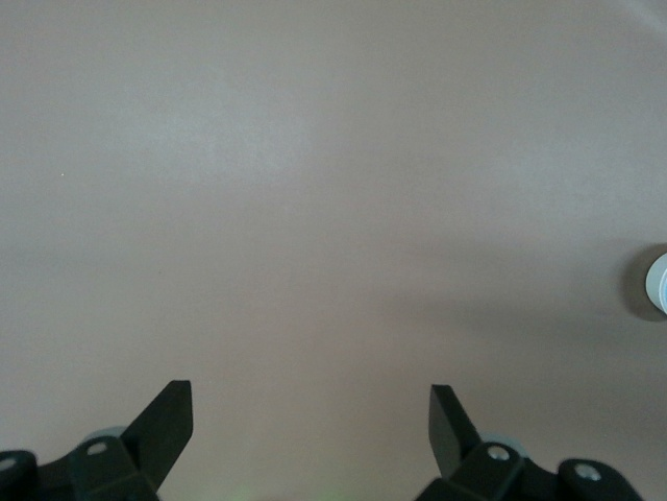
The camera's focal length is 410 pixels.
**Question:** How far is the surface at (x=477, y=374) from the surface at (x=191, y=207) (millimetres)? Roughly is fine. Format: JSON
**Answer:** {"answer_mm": 514}

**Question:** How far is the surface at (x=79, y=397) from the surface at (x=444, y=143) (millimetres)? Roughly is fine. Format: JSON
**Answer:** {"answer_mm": 711}

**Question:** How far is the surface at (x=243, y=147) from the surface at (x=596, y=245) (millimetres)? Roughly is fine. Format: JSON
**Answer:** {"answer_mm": 546}

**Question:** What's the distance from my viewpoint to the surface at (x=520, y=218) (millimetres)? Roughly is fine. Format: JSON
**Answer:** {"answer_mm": 597}

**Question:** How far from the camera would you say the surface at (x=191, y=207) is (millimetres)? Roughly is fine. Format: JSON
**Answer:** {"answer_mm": 613}

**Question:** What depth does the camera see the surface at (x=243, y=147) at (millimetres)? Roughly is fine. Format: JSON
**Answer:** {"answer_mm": 598}

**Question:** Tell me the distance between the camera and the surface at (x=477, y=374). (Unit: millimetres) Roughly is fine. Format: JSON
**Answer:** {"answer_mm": 632}

